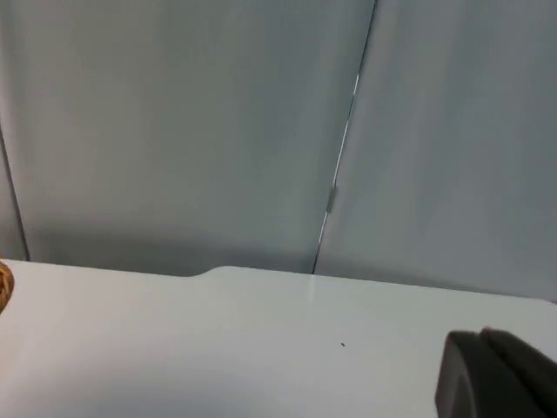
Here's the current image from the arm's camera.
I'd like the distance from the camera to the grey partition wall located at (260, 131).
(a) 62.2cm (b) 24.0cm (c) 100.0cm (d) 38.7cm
(a)

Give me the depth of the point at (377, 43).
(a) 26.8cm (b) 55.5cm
(b)

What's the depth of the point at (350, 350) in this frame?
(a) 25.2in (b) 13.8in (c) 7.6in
(a)

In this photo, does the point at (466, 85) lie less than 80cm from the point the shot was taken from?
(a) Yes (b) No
(a)

